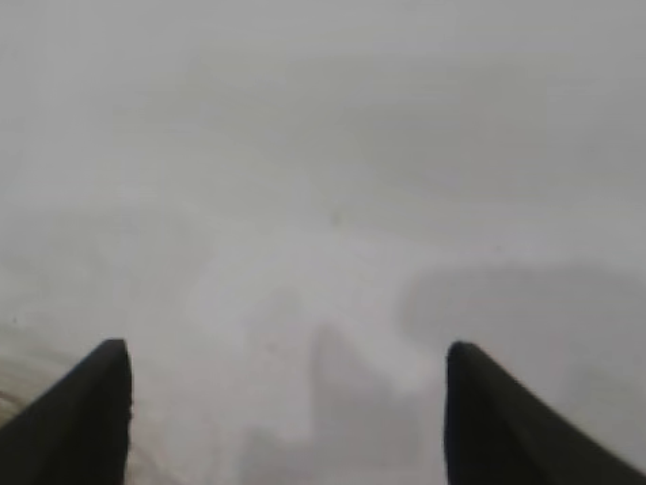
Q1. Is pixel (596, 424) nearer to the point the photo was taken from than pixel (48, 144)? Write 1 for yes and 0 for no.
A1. 1

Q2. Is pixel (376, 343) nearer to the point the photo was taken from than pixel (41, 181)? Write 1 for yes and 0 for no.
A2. 1

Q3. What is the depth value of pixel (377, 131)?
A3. around 26.6 centimeters

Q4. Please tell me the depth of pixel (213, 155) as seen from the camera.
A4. around 27.9 centimeters

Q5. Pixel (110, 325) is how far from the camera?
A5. around 27.2 centimeters

